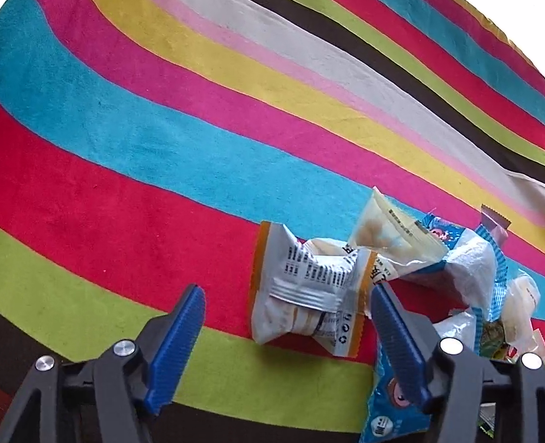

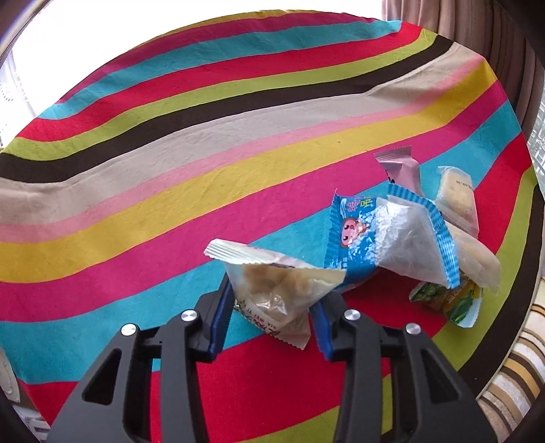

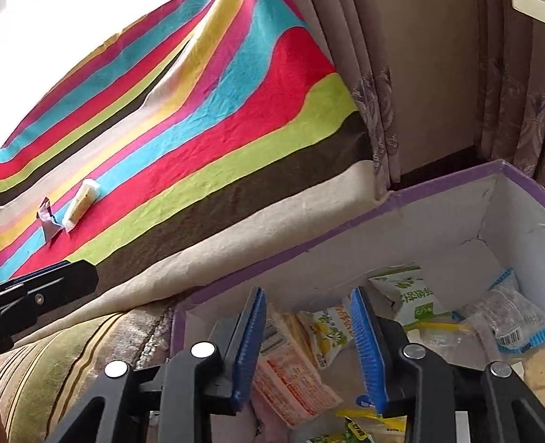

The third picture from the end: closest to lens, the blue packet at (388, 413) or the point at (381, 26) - the blue packet at (388, 413)
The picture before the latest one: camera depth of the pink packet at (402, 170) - 13.3 centimeters
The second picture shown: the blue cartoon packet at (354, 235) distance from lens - 11.9 centimeters
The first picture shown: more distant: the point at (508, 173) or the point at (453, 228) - the point at (508, 173)
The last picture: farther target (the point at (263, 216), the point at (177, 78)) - the point at (177, 78)
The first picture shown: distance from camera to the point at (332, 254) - 16.6 centimeters
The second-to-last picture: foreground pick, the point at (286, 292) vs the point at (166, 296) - the point at (286, 292)
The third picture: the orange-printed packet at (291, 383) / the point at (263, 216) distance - 13.0 centimeters
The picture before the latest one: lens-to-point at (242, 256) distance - 9.9 centimeters
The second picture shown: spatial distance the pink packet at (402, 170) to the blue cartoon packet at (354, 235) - 7.0 centimeters
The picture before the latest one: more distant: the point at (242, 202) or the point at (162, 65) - the point at (162, 65)
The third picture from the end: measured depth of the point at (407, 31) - 33.8 centimeters
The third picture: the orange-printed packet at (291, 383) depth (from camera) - 20.2 centimeters
